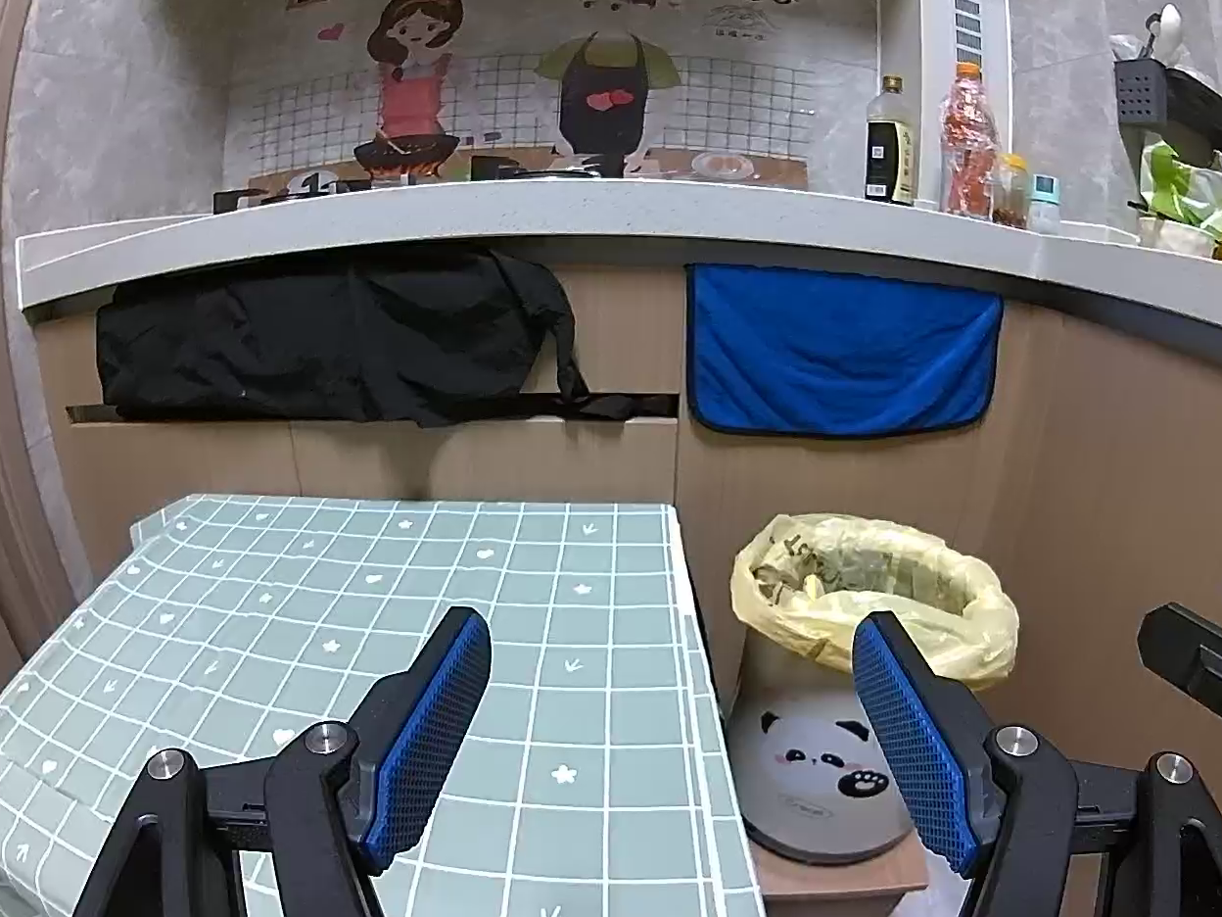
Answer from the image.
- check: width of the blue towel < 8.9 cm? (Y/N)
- N.
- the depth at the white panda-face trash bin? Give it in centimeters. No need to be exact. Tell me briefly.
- Roughly 46 cm.
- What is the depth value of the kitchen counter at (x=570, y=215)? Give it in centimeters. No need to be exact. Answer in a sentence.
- It's roughly 52 cm from the lens.
